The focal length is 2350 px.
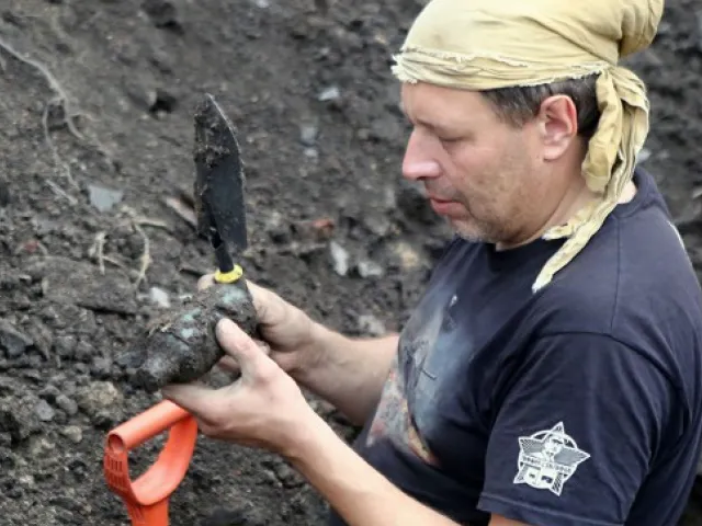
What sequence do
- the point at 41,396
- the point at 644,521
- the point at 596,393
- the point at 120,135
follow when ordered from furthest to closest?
the point at 120,135, the point at 41,396, the point at 644,521, the point at 596,393

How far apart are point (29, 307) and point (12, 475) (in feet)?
2.61

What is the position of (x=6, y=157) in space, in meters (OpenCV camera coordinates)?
(-1.04, -0.32, 7.06)

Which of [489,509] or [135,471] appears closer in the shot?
[489,509]

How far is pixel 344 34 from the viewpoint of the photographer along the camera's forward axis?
9.02 m

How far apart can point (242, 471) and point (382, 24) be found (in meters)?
3.23

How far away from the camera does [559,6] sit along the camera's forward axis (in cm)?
409

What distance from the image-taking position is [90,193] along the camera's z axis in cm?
718

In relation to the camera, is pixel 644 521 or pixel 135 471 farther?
pixel 135 471

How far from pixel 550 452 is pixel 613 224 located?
0.51 meters

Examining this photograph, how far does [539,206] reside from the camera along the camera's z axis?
13.8 feet

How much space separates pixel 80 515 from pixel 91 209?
158 centimetres

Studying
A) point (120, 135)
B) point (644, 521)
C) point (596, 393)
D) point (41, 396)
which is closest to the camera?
point (596, 393)

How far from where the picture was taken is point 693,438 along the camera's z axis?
4.29m

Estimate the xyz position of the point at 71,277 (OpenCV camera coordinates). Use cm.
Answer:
(-78, 4, 658)

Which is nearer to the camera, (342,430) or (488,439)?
(488,439)

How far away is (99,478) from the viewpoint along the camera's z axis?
19.2ft

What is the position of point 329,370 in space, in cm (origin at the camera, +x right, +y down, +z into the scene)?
(-5, 26, 554)

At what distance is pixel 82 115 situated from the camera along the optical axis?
7.62 meters

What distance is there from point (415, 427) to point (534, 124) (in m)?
0.85

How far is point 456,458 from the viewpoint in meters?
4.53

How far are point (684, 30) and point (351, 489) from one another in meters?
5.90

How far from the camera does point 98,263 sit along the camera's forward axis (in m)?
6.78
